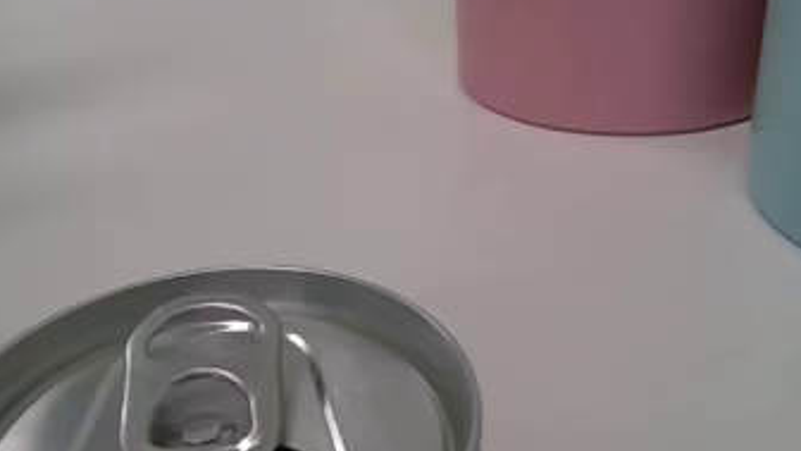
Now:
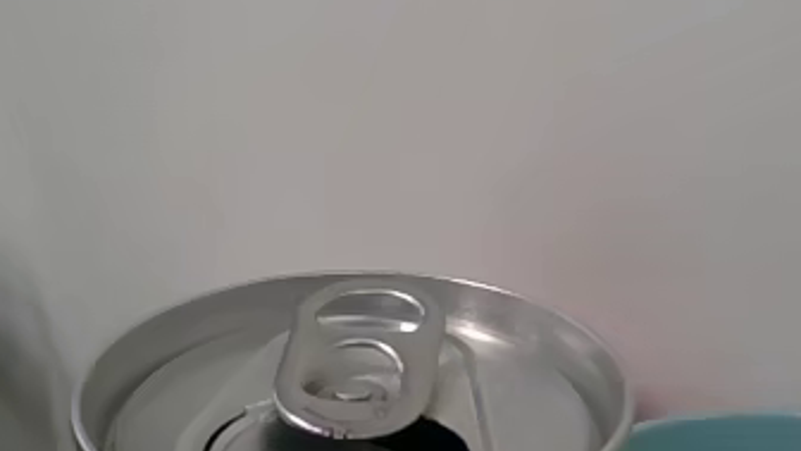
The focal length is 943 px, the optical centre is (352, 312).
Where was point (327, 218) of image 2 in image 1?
out of view
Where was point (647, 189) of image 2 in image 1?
out of view
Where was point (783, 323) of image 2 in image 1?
out of view
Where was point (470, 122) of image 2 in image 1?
out of view
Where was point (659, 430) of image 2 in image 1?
out of view
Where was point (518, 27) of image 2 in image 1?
out of view
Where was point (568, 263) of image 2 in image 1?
out of view
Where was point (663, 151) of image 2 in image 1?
out of view
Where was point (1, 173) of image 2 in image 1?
out of view
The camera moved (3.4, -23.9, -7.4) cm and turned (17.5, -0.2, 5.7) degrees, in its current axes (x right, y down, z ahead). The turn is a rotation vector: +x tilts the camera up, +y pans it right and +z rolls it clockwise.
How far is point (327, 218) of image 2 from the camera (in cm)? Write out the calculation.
Same point in image 1: out of view, so can't triangulate
Estimated depth: about 69.2 cm
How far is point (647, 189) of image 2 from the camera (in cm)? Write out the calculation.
Same point in image 1: out of view, so can't triangulate
Estimated depth: about 44.0 cm
